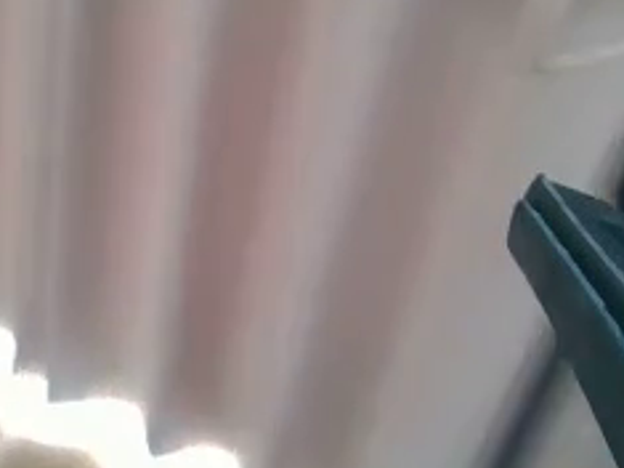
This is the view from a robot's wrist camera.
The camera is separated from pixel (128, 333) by 105.0 centimetres.
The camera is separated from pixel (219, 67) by 82.9 centimetres.
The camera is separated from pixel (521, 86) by 75.0 centimetres.
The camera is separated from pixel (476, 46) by 74.6 centimetres.
